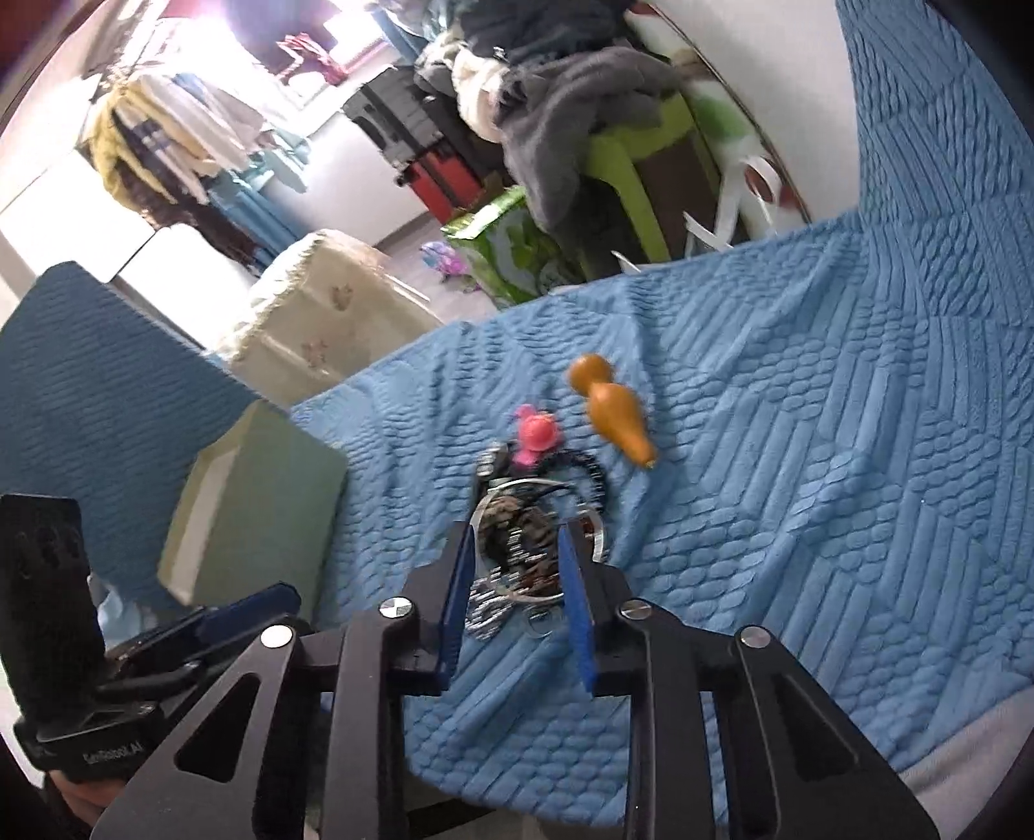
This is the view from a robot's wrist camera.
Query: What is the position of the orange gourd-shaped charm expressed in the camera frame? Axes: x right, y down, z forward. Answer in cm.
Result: (5.4, -0.8, 20.6)
